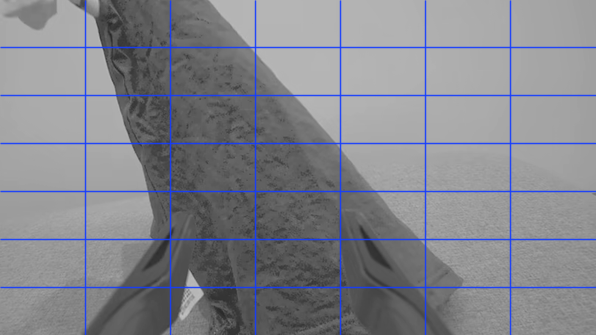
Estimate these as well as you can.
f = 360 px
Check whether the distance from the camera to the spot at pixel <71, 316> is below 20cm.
no

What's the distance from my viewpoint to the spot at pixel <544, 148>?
92.2cm

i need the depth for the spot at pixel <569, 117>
90.0cm

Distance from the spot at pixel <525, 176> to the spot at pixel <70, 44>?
83.9cm

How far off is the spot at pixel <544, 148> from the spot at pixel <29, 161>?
122.3cm

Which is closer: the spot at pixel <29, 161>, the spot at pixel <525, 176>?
the spot at pixel <525, 176>

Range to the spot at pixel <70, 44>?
72.1cm

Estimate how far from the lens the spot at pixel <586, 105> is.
89.4cm

